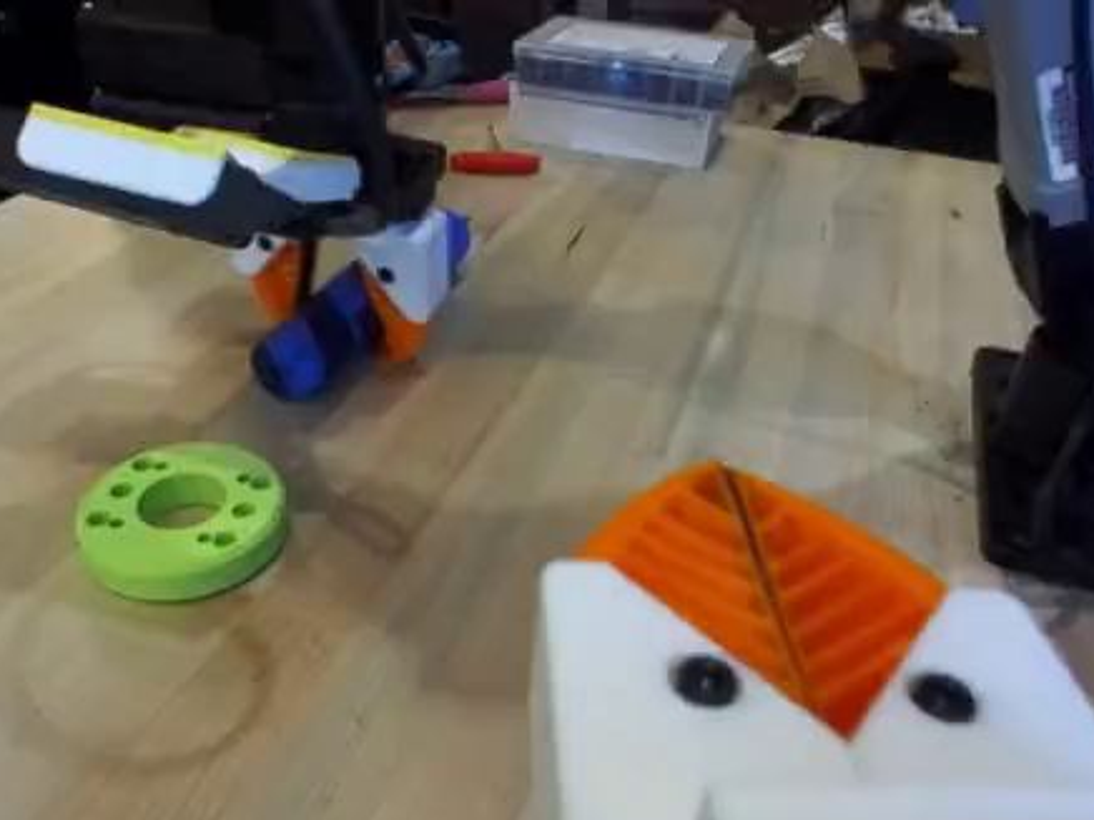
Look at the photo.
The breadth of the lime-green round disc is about 8.8 centimetres.
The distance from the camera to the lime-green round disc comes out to 41.2 centimetres.
